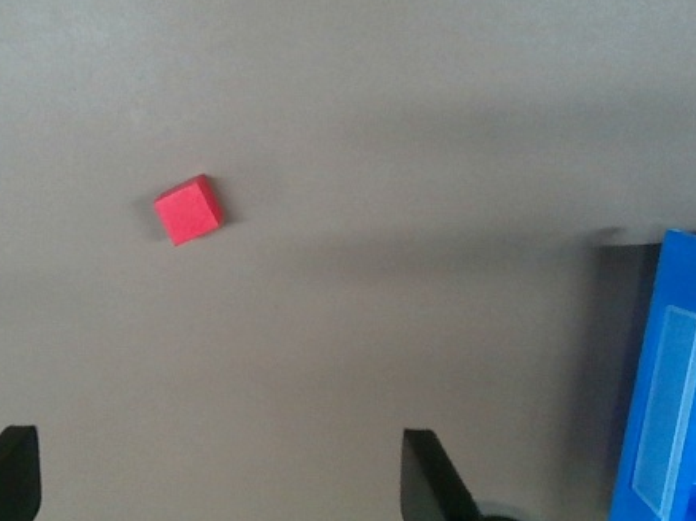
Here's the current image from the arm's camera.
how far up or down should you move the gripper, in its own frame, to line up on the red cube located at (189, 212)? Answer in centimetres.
up by 5.6 cm
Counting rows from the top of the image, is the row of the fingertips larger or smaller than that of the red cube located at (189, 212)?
larger
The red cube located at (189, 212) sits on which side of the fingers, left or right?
left
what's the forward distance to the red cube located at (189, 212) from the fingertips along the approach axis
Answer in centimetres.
26.1 cm
